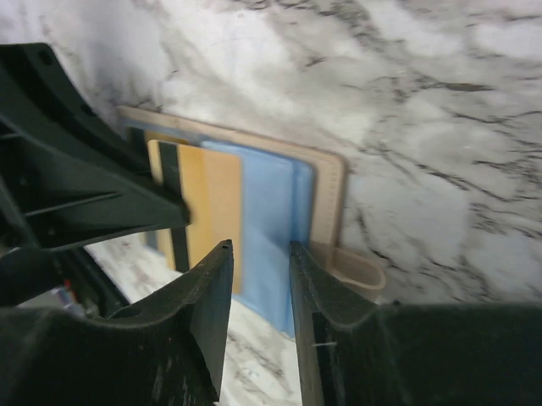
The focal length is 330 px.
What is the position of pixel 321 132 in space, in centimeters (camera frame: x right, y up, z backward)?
(1.9, 2.9, -13.2)

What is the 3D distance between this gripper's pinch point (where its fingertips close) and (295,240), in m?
0.016

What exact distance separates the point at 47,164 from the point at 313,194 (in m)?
0.134

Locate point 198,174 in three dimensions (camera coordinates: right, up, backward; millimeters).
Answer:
(-39, 16, -172)

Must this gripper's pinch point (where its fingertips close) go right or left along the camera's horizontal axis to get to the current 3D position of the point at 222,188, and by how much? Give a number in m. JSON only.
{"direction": "left", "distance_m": 0.020}

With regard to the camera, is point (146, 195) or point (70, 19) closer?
point (146, 195)

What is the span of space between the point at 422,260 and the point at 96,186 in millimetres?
157

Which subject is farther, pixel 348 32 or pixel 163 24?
pixel 163 24

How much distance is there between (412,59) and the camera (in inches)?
4.05

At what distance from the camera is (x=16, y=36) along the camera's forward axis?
0.943ft

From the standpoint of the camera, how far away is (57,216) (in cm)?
18.0

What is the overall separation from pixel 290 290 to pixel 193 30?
131 mm

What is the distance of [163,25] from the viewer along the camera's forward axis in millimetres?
167

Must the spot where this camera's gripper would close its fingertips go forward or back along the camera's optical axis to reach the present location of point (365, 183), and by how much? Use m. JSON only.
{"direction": "back", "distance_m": 0.022}

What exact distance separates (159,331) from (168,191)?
5.40 inches

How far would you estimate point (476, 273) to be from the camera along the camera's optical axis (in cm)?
11.3

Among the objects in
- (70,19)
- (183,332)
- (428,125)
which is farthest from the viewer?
(70,19)

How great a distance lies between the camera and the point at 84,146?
16.5 centimetres

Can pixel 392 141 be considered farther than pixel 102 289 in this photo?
No

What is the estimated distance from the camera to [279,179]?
0.475 feet

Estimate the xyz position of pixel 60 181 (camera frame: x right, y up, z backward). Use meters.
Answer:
(-0.110, 0.012, -0.169)

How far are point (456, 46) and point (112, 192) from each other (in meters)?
0.161

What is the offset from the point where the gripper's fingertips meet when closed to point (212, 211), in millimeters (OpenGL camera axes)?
(-26, 16, -28)

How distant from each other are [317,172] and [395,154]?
3.3cm

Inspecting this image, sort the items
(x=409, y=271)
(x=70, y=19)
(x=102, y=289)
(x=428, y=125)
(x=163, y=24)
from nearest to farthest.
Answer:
(x=428, y=125) < (x=409, y=271) < (x=163, y=24) < (x=70, y=19) < (x=102, y=289)

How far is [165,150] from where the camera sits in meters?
0.180

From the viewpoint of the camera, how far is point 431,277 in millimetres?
123
